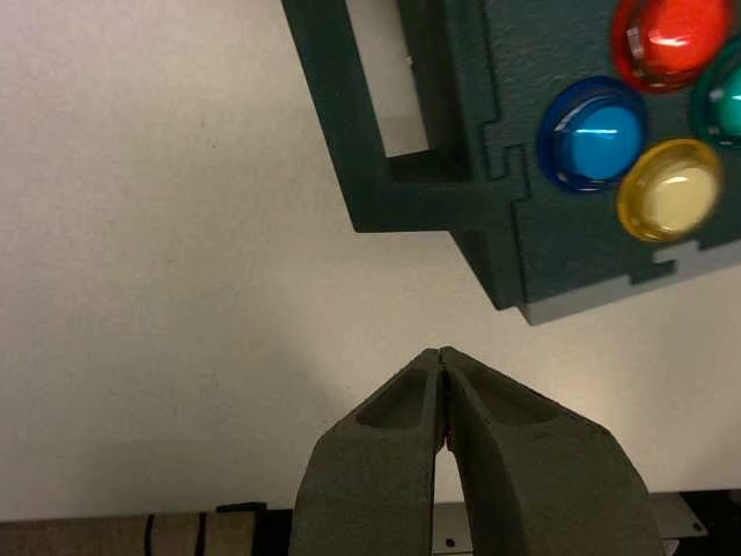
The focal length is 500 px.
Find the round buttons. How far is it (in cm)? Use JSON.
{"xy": [670, 190], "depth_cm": 14.7}
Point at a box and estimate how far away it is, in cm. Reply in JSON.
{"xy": [520, 231], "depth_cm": 15.4}
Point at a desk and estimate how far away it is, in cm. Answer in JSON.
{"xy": [126, 291], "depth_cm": 23.3}
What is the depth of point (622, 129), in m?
0.136
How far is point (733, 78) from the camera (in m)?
0.136
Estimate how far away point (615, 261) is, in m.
0.165
